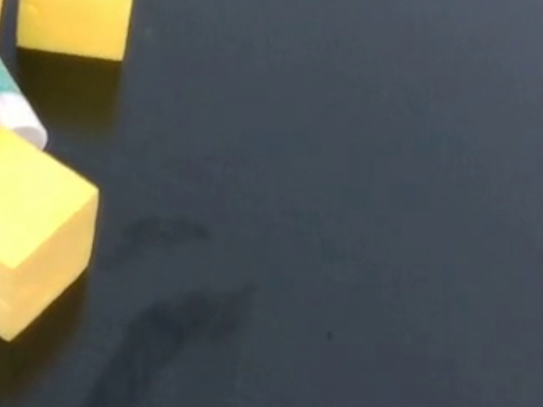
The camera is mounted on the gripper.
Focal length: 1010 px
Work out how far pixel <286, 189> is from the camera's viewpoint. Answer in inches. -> I'd estimate 13.4 inches.
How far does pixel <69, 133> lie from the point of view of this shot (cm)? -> 33.4 centimetres.
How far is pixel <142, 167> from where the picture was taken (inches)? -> 13.1 inches.
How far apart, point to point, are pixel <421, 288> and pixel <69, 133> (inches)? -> It's about 4.9 inches.
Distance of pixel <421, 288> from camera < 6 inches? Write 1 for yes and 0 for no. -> 0
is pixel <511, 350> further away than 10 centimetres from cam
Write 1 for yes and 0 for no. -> 1
